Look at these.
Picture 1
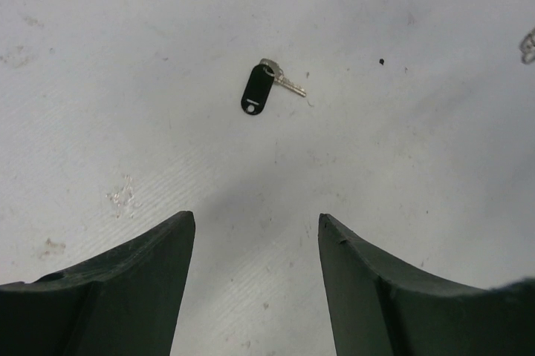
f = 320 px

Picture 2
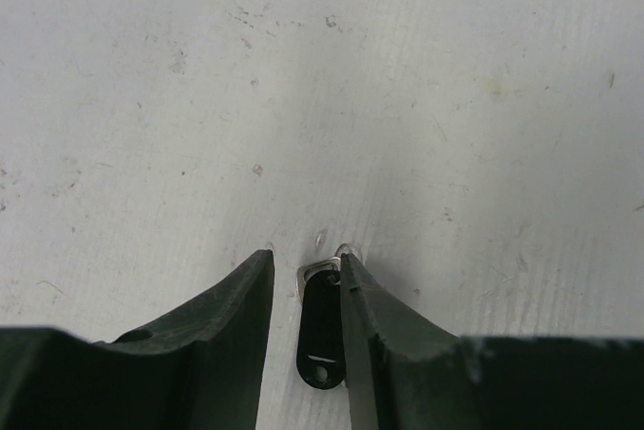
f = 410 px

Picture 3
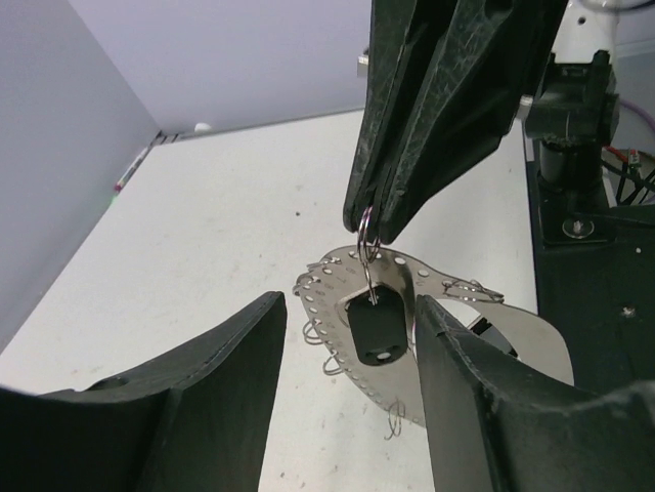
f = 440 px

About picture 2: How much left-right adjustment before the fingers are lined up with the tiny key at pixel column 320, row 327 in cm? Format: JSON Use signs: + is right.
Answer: {"right_cm": 0.6}
